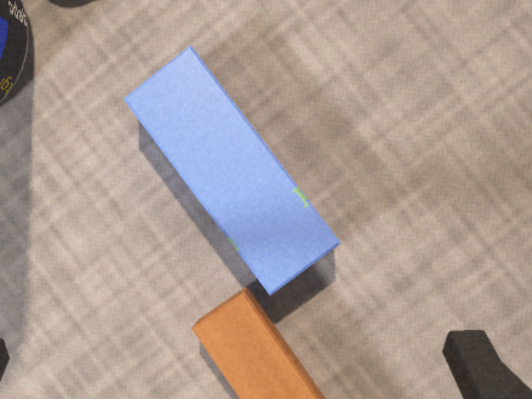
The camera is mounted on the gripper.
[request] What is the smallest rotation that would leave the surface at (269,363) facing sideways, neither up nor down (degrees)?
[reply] 90
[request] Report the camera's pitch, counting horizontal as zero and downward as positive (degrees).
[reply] 87
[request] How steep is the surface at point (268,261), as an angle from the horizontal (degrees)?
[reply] 0
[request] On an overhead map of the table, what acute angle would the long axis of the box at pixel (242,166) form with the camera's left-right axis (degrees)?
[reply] 53
